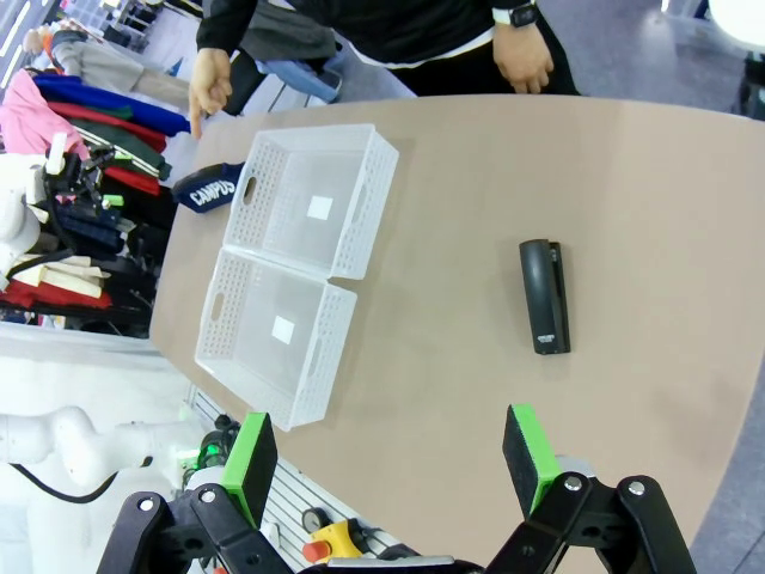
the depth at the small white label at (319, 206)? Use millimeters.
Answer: ~690mm
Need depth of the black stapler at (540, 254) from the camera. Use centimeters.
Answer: ~40.6cm
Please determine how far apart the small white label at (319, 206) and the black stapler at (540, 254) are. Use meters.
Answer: ~0.397m
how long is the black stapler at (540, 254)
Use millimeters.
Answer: ~114mm
